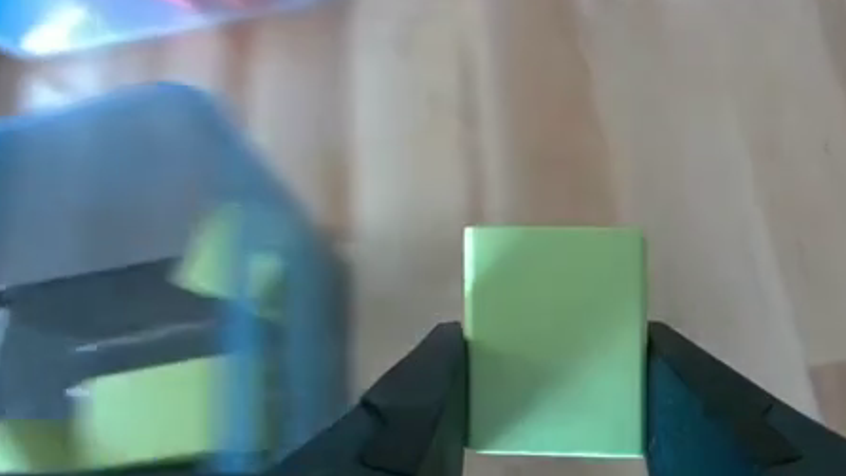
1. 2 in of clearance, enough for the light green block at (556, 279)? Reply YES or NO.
YES.
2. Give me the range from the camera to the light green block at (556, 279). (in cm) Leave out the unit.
10.0
